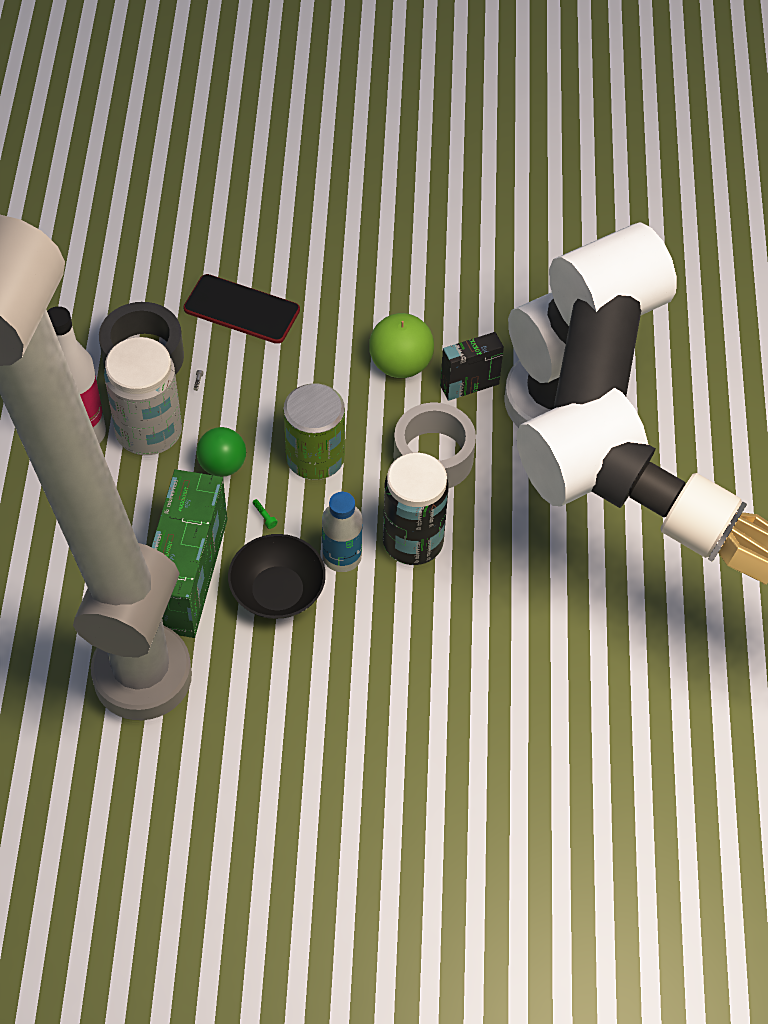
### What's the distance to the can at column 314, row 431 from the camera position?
7.0ft

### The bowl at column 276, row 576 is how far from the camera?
7.0ft

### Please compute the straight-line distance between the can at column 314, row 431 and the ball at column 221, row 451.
0.4ft

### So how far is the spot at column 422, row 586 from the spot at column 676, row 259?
2.1ft

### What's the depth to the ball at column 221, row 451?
7.1ft

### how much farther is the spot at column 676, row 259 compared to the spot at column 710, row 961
1.7ft

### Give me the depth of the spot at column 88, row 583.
6.0ft

